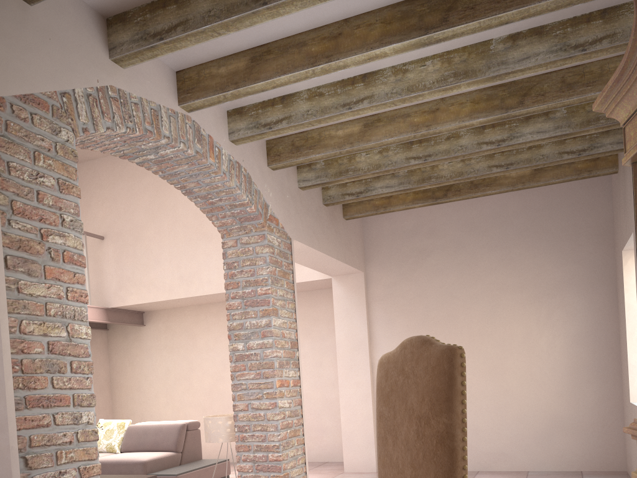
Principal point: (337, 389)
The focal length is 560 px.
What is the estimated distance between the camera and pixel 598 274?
5491 millimetres

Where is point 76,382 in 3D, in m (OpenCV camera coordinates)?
(-1.14, -0.03, 2.45)

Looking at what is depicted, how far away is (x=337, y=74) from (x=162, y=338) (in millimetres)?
5596

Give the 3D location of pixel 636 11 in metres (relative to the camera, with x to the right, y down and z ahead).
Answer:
(0.75, -0.94, 1.41)

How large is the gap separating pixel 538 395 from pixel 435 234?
2005mm

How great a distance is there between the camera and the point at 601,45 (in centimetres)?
292

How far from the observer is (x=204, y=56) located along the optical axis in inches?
122

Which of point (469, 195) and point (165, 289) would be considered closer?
point (469, 195)

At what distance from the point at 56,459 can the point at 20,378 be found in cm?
37

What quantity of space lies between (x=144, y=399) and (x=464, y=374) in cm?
719

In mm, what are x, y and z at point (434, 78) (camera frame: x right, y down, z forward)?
(556, -1786, 3234)

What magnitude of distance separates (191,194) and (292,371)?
1.48 metres

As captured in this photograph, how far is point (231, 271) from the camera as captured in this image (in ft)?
14.1

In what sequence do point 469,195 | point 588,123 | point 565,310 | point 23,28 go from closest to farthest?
point 23,28, point 588,123, point 469,195, point 565,310

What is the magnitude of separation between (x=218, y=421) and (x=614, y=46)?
349 cm

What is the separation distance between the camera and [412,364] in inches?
84.4

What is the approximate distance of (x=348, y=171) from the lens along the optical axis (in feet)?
15.0

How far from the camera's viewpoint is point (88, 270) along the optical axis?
7.39 meters

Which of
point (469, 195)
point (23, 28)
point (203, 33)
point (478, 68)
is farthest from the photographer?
point (469, 195)

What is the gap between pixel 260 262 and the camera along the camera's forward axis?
4.21m

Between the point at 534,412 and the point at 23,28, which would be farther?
the point at 534,412

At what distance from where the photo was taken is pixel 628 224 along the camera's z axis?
4.40 meters

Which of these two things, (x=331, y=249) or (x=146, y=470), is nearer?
(x=331, y=249)
